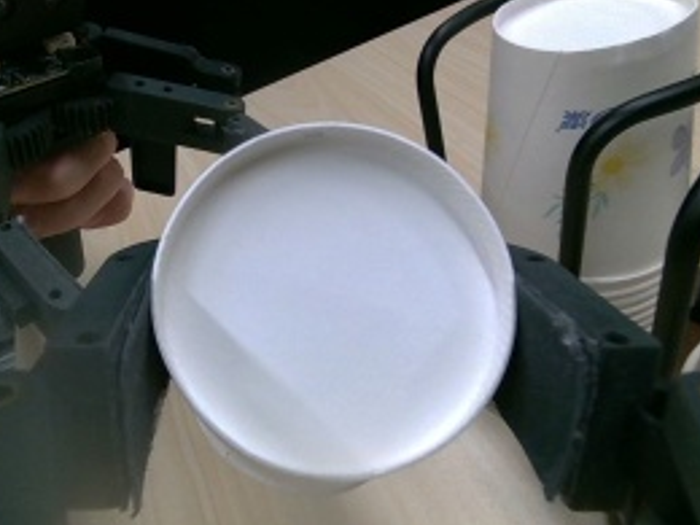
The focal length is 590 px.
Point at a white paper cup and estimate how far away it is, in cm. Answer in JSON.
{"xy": [332, 270], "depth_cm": 8.5}
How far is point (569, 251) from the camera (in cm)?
16.9
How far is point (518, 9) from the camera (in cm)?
18.5
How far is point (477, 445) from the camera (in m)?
0.22
